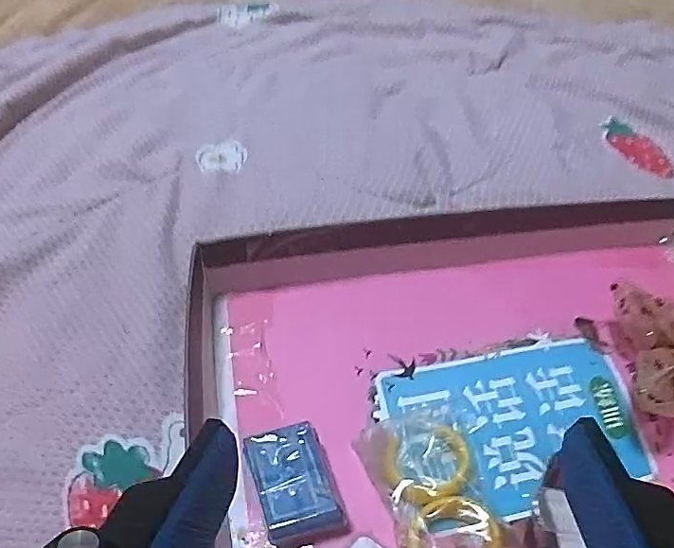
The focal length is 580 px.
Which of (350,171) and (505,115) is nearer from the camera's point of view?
(350,171)

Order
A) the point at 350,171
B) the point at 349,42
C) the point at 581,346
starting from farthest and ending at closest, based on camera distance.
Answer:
1. the point at 349,42
2. the point at 350,171
3. the point at 581,346

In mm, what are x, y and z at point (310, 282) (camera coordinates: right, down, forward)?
(-14, 4, 308)

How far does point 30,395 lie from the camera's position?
25.3cm

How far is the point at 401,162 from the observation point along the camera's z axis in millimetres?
373

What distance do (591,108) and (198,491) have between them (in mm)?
447

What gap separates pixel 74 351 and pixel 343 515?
0.512ft

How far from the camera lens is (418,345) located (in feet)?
0.94

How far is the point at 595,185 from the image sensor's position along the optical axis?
36.7cm

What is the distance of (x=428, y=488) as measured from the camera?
0.22m

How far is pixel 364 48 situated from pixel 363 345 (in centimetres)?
29.5

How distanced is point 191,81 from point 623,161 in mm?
332

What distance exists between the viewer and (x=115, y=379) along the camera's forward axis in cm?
26.5

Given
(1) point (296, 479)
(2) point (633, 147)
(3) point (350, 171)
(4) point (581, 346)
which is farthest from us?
(2) point (633, 147)

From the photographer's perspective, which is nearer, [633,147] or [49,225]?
[49,225]

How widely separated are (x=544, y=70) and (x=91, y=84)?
386mm

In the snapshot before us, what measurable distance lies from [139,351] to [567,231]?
0.24 meters

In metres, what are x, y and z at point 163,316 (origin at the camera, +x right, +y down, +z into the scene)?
(-0.089, 0.021, 0.290)

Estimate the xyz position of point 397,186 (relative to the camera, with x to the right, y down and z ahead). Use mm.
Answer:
(37, -54, 356)

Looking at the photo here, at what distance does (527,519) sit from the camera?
22.4 centimetres

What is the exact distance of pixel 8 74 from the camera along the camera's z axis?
0.43m

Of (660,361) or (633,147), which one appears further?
(633,147)

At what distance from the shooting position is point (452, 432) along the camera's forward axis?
241mm
